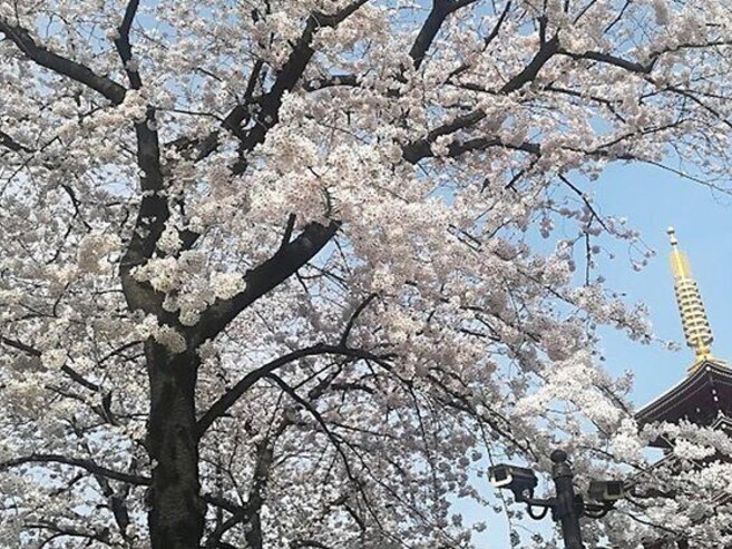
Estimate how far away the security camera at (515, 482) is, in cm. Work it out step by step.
Endpoints: (487, 476), (537, 485)
Physical size ~ 31.9 cm
Apparent size = sqrt((537 - 487)**2 + (485 - 476)**2) = 51 px
Focal length ~ 950 px
Distance from the camera = focal length * physical size / apparent size = 950 * 31.9 / 51 = 594.2 cm
